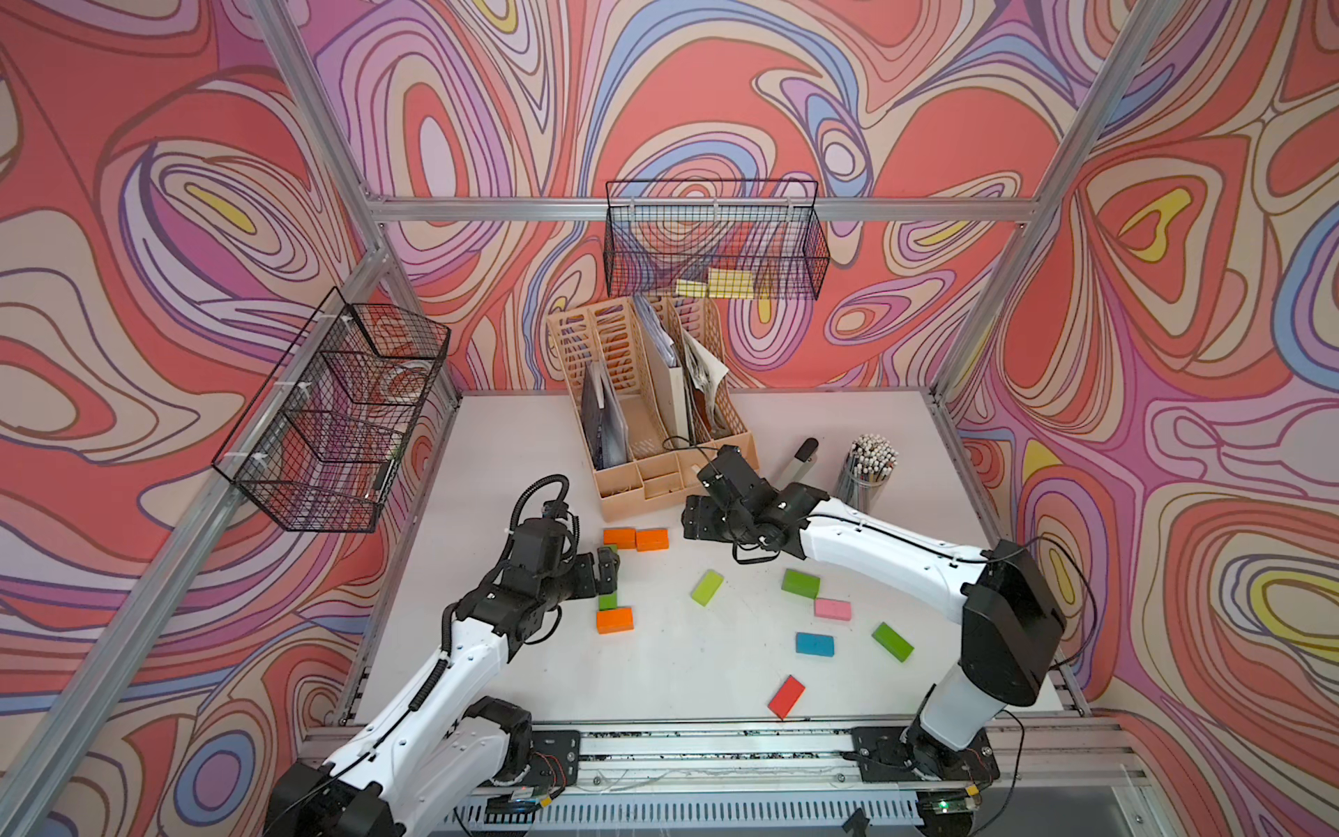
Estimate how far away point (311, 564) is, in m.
0.798
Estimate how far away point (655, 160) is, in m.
0.877
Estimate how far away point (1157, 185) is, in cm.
70.1
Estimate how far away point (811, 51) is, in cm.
77.2
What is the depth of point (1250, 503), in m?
0.596
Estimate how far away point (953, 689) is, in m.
0.560
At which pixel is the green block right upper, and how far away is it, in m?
(796, 581), 0.905 m
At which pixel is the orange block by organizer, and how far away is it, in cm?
(624, 538), 96.3 cm
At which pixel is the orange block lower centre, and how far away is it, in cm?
(617, 621), 89.0 cm
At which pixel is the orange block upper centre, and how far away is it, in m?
(652, 540), 0.968 m
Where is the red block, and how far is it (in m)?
(789, 692), 0.803 m
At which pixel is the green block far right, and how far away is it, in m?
(883, 633), 0.863 m
